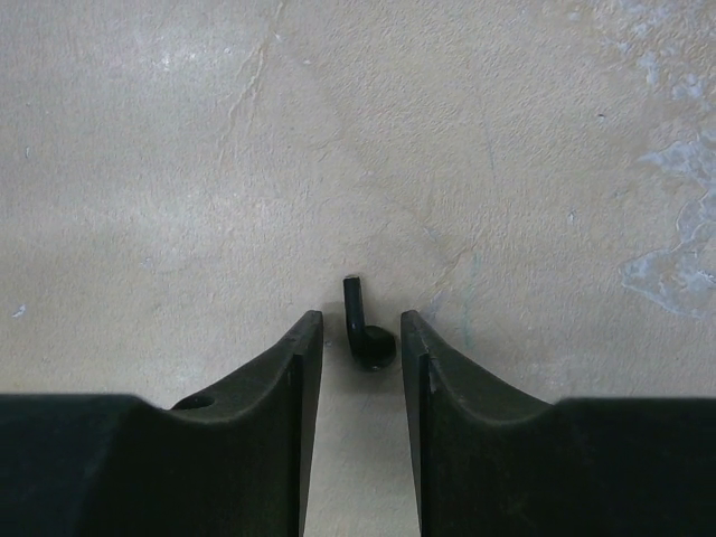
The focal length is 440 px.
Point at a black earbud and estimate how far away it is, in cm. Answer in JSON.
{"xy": [371, 341], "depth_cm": 14.9}
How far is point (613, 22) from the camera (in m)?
0.133
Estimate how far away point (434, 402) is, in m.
0.075
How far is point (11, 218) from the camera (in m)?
0.157
